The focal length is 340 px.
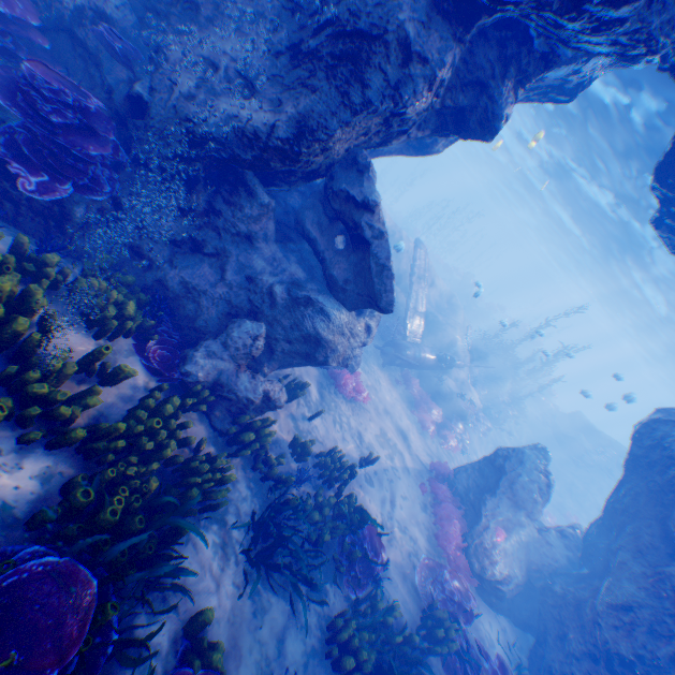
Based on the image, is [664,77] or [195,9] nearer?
[195,9]

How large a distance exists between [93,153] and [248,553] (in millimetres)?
6921

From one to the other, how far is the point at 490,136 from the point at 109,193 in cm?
727

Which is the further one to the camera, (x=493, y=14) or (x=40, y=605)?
(x=493, y=14)

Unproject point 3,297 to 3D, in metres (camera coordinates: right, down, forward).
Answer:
(-3.71, -0.44, 3.82)

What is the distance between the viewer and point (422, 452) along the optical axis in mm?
14355

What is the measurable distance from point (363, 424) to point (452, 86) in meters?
9.36

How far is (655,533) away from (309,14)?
1401cm

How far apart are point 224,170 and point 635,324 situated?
45751 millimetres

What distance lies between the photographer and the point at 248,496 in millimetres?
6808

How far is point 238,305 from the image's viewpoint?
7254 mm

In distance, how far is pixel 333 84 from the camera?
5.45 m

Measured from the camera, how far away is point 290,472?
8.10 m

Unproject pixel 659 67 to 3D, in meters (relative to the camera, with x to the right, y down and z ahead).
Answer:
(5.42, -4.55, 5.75)

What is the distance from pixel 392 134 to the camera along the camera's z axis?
6.69m

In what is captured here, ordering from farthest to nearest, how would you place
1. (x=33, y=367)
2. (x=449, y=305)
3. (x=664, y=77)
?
(x=449, y=305), (x=664, y=77), (x=33, y=367)

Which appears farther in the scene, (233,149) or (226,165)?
(226,165)

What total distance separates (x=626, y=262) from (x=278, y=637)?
102 feet

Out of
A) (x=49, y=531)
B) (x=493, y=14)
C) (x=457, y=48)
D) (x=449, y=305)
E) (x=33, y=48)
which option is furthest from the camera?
(x=449, y=305)

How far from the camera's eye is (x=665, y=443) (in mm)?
9657

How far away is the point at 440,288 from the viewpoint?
25.1 m

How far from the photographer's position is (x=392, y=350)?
17.0 metres

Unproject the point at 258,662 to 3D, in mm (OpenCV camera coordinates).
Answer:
(-1205, 4932, 5238)
